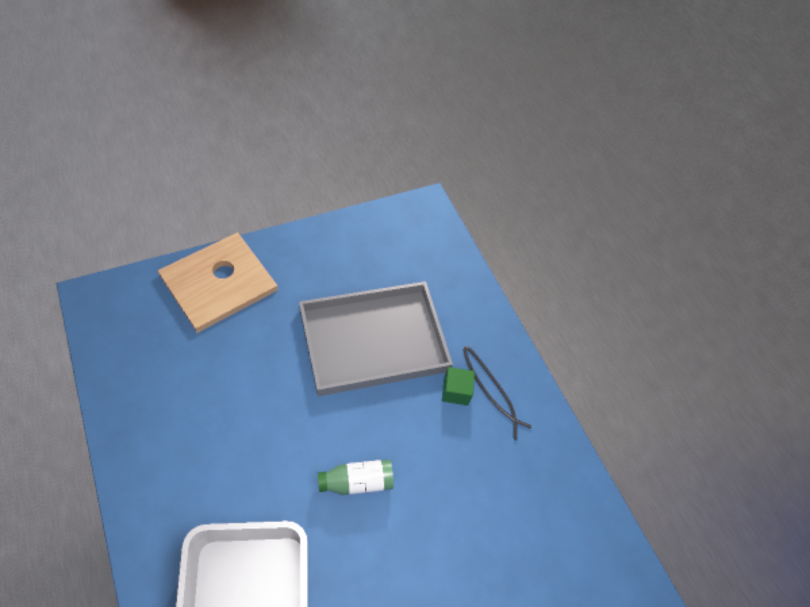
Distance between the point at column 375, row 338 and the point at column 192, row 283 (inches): 14
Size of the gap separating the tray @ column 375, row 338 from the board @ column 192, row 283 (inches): 2
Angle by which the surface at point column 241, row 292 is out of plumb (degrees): 90
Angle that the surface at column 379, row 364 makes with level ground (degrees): 0
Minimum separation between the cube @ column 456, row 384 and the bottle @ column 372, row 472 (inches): 6
